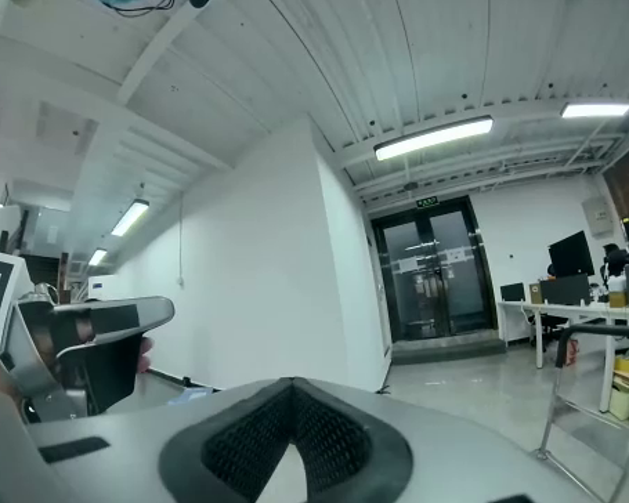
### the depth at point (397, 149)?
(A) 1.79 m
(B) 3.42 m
(A)

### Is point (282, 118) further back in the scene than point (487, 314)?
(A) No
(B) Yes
(A)

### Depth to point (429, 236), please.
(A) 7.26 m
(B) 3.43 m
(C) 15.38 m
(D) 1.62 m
(B)

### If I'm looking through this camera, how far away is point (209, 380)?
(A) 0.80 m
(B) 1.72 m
(B)

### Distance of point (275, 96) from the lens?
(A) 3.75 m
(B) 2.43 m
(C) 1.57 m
(C)

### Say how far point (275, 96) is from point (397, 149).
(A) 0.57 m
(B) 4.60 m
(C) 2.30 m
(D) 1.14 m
(D)

